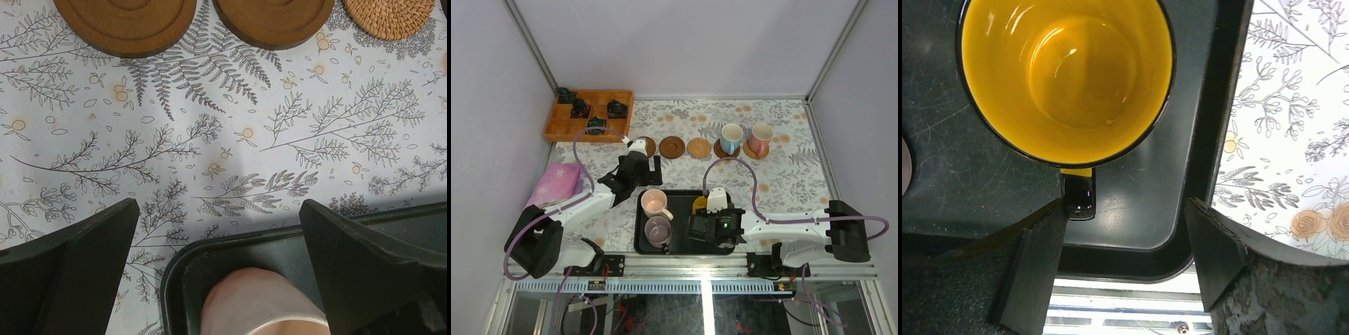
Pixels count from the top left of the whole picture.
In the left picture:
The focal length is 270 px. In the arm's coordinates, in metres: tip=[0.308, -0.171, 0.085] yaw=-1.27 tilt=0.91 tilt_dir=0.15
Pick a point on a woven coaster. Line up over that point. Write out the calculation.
Woven coaster: at (390, 14)
Where the gripper would land: (203, 196)
Error right in the image ≈ 0.173 m
Error up in the image ≈ 0.165 m
Image right, in the arm's axes = (cos(yaw), sin(yaw)) = (cos(-1.27), sin(-1.27)) = (0.296, -0.955)
Image up, in the arm's axes = (-sin(yaw), cos(yaw)) = (0.955, 0.296)
Move = error right · image right + error up · image up = 0.173 · (0.296, -0.955) + 0.165 · (0.955, 0.296) = (0.209, -0.116) m
Target = tip + move = (0.308, -0.171) + (0.209, -0.116) = (0.517, -0.287) m
Length of the move = √(0.209² + (-0.116)²) = 0.239 m
Lined up to begin with (within 0.02 m)? 0.239 ≥ 0.02, so no
